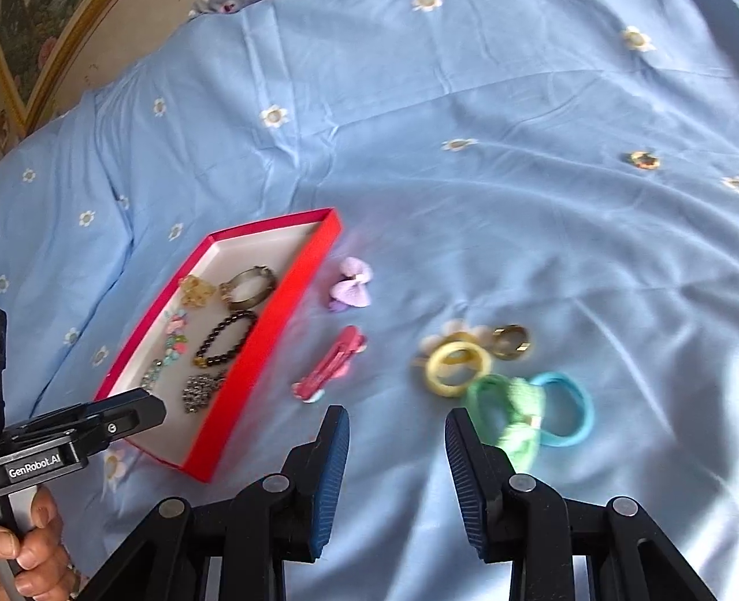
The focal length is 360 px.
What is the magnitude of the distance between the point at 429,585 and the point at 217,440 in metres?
0.171

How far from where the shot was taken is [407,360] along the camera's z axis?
21.5 cm

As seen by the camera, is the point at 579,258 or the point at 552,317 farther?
the point at 579,258

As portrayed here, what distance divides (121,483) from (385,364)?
267 millimetres

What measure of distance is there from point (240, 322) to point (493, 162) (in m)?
0.304

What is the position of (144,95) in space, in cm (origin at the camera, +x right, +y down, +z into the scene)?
(-52.7, -48.3, 60.2)

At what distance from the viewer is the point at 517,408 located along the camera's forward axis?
143 mm

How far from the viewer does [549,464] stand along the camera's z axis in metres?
0.130

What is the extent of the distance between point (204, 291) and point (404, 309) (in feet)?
0.817

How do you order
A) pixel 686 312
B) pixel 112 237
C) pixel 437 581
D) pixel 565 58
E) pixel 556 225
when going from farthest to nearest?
pixel 112 237 > pixel 565 58 > pixel 556 225 > pixel 686 312 > pixel 437 581

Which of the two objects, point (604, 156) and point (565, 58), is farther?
point (565, 58)

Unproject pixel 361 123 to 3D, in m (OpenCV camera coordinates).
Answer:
(-0.015, -0.280, 0.513)

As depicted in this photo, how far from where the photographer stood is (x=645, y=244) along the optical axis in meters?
0.188

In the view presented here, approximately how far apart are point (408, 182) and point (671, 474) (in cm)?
34.9

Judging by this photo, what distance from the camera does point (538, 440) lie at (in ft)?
0.450

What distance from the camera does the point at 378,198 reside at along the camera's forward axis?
0.380 m

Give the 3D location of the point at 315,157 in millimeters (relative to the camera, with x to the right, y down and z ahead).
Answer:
(-91, -235, 547)

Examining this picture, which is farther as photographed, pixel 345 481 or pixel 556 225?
pixel 556 225

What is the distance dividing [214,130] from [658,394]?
743 millimetres

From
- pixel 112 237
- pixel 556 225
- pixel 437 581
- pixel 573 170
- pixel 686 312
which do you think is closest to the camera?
pixel 437 581

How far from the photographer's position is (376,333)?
0.804ft

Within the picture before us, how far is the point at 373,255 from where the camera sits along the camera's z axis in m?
0.320

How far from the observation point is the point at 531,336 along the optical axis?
190 millimetres
